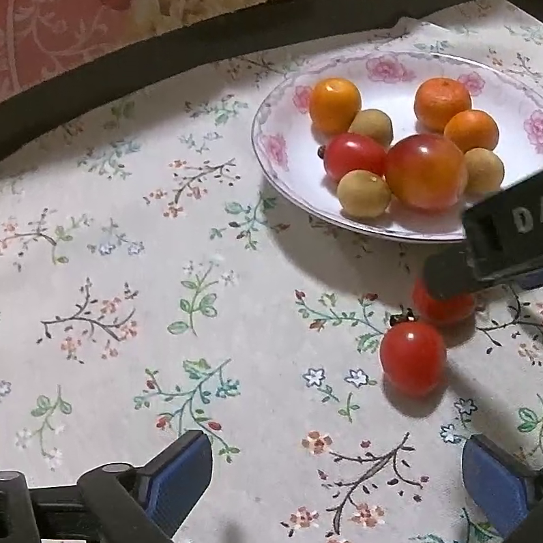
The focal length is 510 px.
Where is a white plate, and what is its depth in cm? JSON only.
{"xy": [537, 138], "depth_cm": 27.8}
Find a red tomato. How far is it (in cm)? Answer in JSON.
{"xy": [411, 348], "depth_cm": 19.6}
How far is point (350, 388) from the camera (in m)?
0.215
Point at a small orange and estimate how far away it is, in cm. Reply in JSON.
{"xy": [438, 99], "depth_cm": 28.0}
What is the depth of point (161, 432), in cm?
20.1
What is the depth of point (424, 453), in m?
0.198
